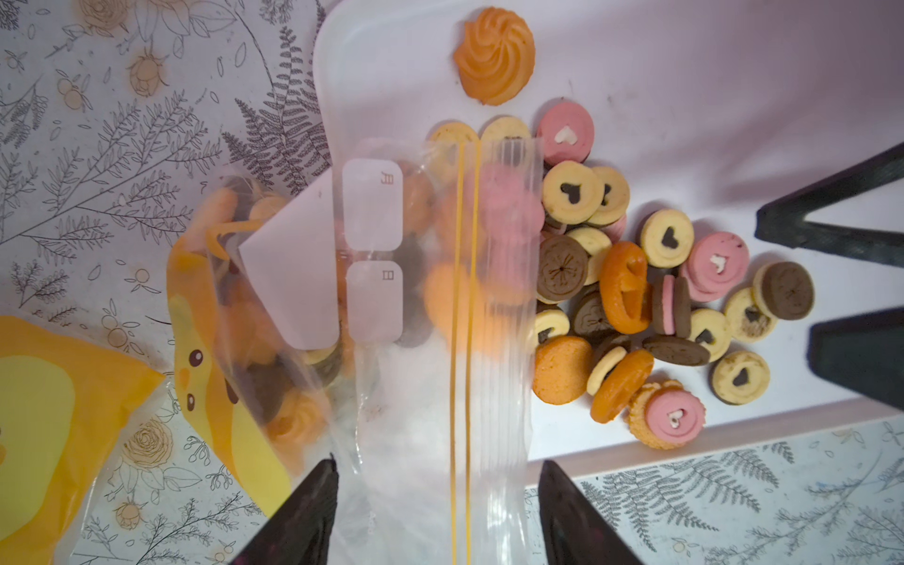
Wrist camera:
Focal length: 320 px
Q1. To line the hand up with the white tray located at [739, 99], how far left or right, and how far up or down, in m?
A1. right: 0.162 m, up: 0.099 m

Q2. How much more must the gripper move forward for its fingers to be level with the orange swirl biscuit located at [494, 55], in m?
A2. approximately 0.132 m

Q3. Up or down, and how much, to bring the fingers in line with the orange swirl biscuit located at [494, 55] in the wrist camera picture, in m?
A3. up: 0.116 m

